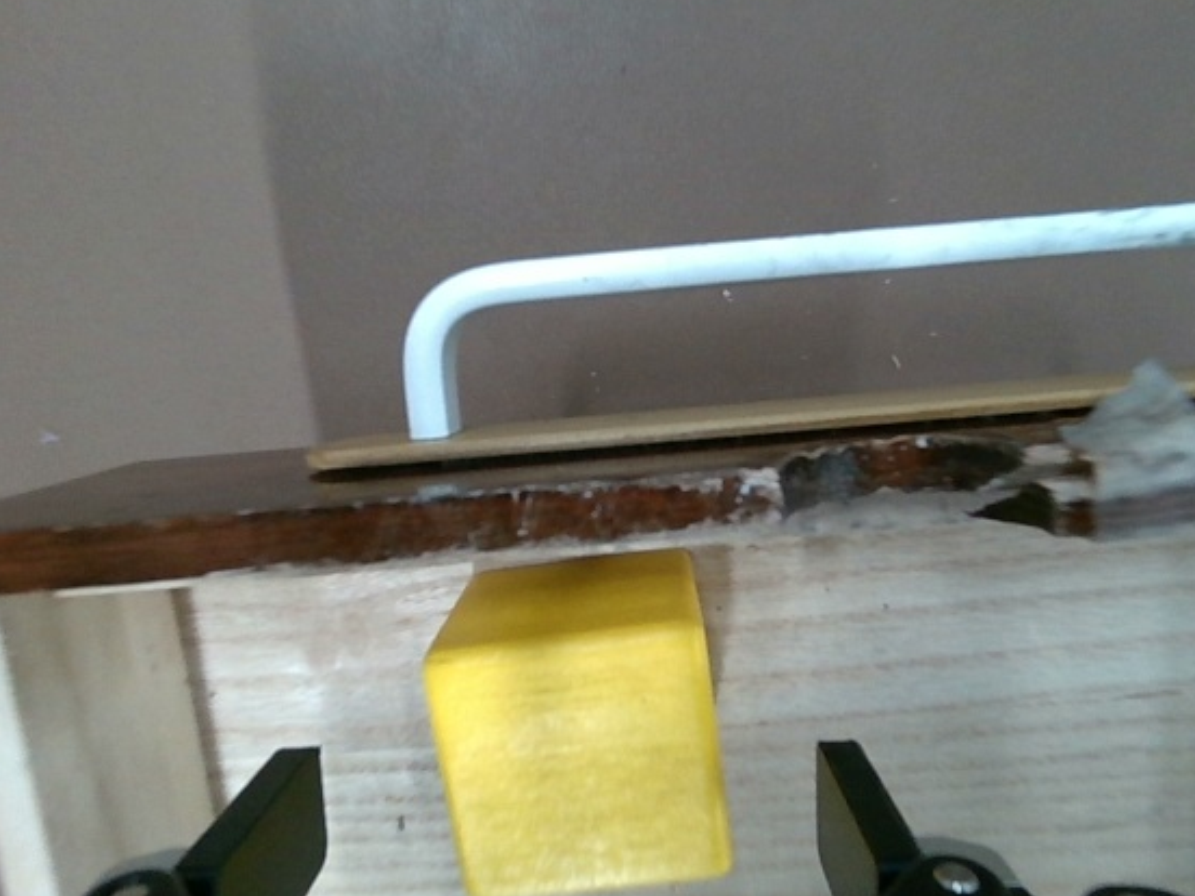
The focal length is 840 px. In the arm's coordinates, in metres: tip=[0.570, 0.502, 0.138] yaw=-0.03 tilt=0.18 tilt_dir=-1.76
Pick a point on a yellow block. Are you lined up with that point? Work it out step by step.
Yellow block: pixel (574, 721)
Where the gripper would land: (571, 758)
Gap right in the picture: about 0.003 m
Gap up in the picture: about 0.025 m
Picture right, in the arm's axes = (cos(yaw), sin(yaw)) = (cos(-0.03), sin(-0.03)) = (1.000, -0.030)
Picture up, in the arm's axes = (-sin(yaw), cos(yaw)) = (0.030, 1.000)
Move = gap right * picture right + gap up * picture up = 0.003 * (1.000, -0.030) + 0.025 * (0.030, 1.000) = (0.004, 0.025) m
Target = tip + move = (0.570, 0.502) + (0.004, 0.025) = (0.574, 0.527) m
Length of the move = sqrt(0.004^2 + 0.025^2) = 0.025 m
Lined up (within 0.02 m)? 0.025 >= 0.02, so no
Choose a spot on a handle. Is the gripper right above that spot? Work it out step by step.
Handle: pixel (860, 252)
Where the gripper would land: (571, 758)
Gap right in the picture: about 0.052 m
Gap up in the picture: about 0.096 m
Picture right, in the arm's axes = (cos(yaw), sin(yaw)) = (cos(-0.03), sin(-0.03)) = (1.000, -0.030)
Picture up, in the arm's axes = (-sin(yaw), cos(yaw)) = (0.030, 1.000)
Move = gap right * picture right + gap up * picture up = 0.052 * (1.000, -0.030) + 0.096 * (0.030, 1.000) = (0.055, 0.094) m
Target = tip + move = (0.570, 0.502) + (0.055, 0.094) = (0.625, 0.596) m
Length of the move = sqrt(0.055^2 + 0.094^2) = 0.109 m
Lined up (within 0.02 m)? 0.109 >= 0.02, so no
